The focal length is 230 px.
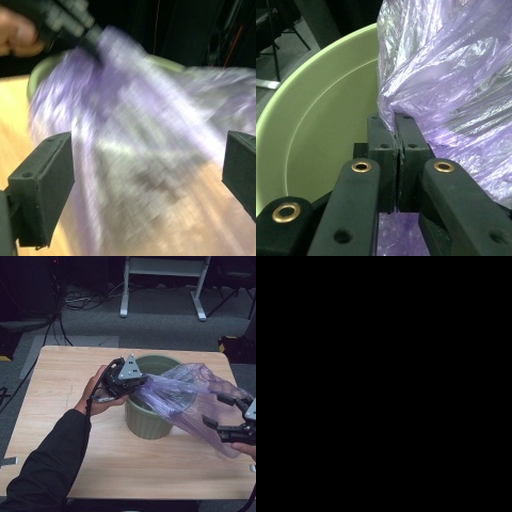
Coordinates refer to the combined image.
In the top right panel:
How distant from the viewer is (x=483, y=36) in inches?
5.82

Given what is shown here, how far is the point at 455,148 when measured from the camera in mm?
110

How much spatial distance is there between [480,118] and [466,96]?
1.4cm

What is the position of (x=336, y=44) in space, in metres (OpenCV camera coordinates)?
(-0.043, -0.076, 0.206)

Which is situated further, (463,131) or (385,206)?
(463,131)

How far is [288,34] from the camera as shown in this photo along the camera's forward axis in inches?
90.30

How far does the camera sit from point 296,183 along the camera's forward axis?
166mm

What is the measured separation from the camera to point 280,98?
0.18m

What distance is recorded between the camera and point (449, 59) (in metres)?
0.14

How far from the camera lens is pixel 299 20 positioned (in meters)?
2.31

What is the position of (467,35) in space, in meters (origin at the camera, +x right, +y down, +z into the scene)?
(0.051, -0.057, 0.146)

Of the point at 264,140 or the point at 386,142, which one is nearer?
the point at 386,142

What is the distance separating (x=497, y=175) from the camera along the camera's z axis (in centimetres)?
10.3

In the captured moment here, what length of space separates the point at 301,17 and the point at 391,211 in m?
2.65

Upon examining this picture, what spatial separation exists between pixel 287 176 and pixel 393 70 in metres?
0.11

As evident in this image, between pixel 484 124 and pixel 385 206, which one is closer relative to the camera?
pixel 385 206

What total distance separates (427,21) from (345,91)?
9.9cm
